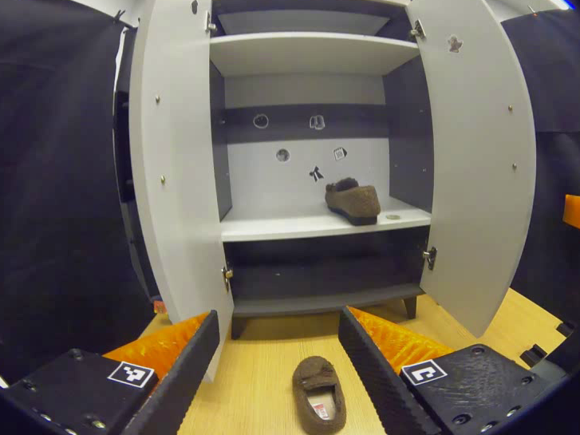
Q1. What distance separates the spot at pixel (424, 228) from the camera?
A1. about 0.53 metres

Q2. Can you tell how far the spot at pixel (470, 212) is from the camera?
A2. about 0.37 metres

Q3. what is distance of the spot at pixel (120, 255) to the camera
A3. about 0.89 metres

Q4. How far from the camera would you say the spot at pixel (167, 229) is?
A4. about 0.25 metres

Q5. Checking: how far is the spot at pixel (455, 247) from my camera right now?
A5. about 0.42 metres

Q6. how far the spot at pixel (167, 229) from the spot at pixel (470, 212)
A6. about 0.47 metres

